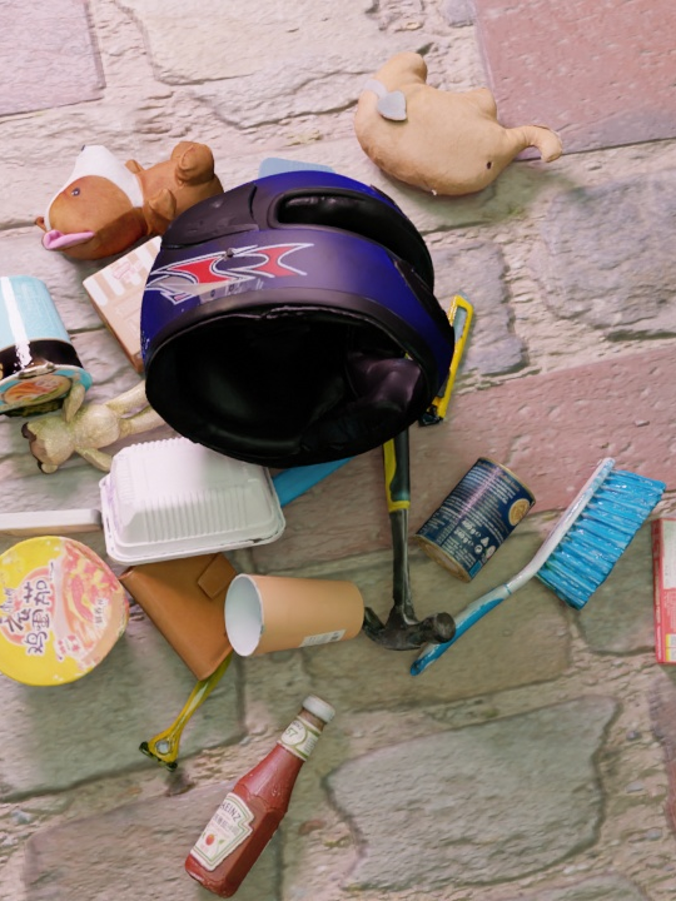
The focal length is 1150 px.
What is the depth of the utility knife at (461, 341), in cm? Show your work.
Edges: (465, 297), (433, 425)
True size parallel to the image plane: about 14.2 cm
Apparent size = sqrt((465 - 433)^2 + (425 - 297)^2) = 132 px
Distance = focal length * true size / apparent size = 1150 * 14.2 / 132 = 123.7 cm
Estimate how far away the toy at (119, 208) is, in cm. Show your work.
Edges: (37, 221), (214, 165)
True size parallel to the image plane: about 19.3 cm
Apparent size = sqrt((214 - 37)^2 + (221 - 165)^2) = 186 px
Distance = focal length * true size / apparent size = 1150 * 19.3 / 186 = 119.3 cm
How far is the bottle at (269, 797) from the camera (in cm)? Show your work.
Edges: (324, 700), (203, 886)
True size parallel to the image plane: about 21.6 cm
Apparent size = sqrt((324 - 203)^2 + (886 - 700)^2) = 222 px
Distance = focal length * true size / apparent size = 1150 * 21.6 / 222 = 111.9 cm
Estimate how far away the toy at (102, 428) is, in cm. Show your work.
Edges: (39, 465), (144, 385)
True size parallel to the image plane: about 13.7 cm
Apparent size = sqrt((144 - 39)^2 + (465 - 385)^2) = 132 px
Distance = focal length * true size / apparent size = 1150 * 13.7 / 132 = 119.4 cm
